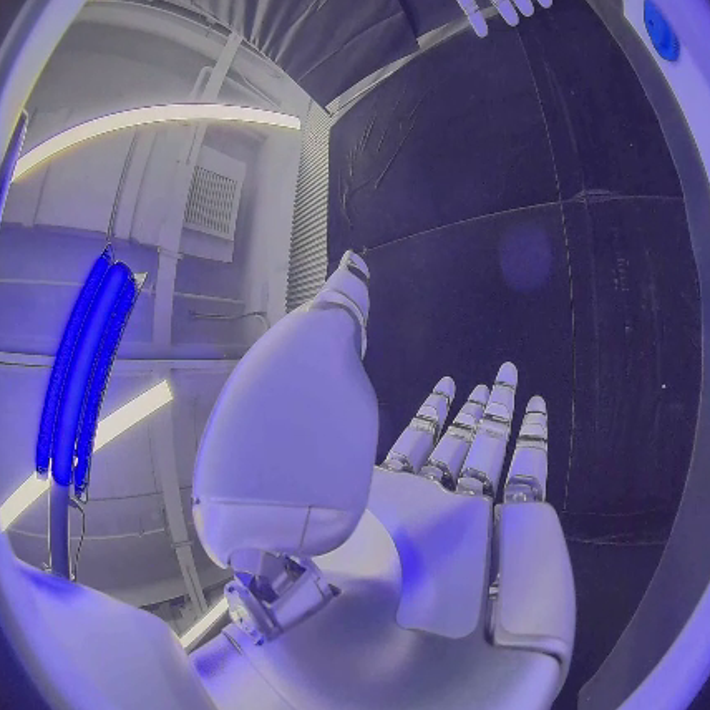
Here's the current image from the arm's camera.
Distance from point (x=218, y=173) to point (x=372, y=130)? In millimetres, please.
1558 millimetres.
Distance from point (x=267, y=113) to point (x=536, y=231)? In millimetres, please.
1868 millimetres.
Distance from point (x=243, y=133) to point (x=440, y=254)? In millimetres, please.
2277 millimetres.
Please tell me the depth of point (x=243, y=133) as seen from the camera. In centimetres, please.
166.1 centimetres.
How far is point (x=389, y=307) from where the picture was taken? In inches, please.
33.6 inches.
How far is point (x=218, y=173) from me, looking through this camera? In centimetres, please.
157.1 centimetres.
